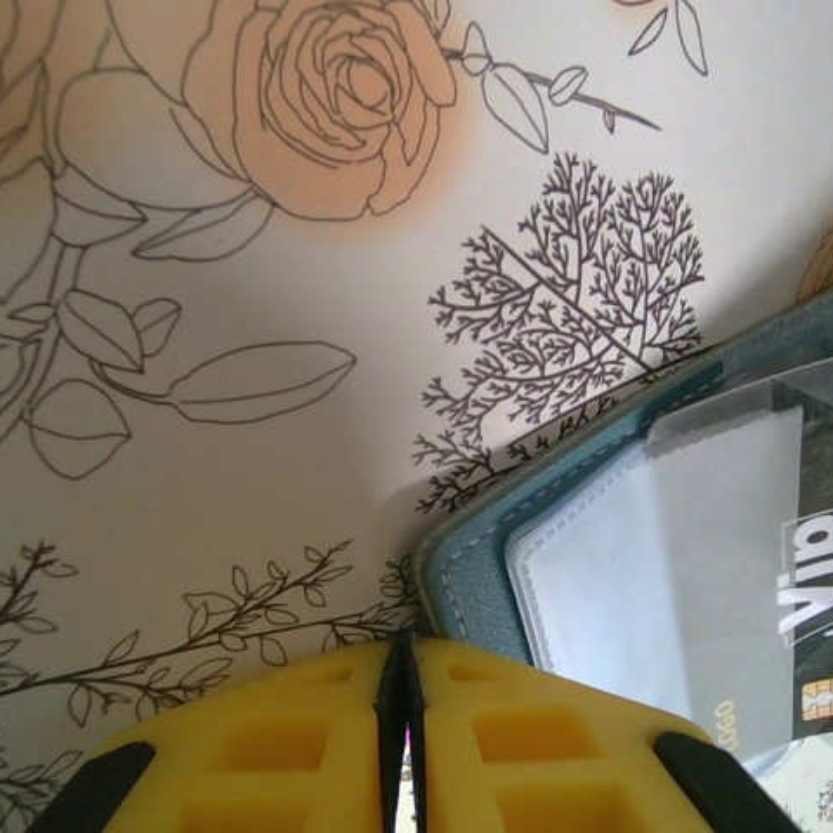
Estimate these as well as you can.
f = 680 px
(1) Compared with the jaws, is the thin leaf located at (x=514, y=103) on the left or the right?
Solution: right
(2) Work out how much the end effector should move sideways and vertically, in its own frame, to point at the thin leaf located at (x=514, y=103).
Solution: right 1.2 cm, up 7.1 cm
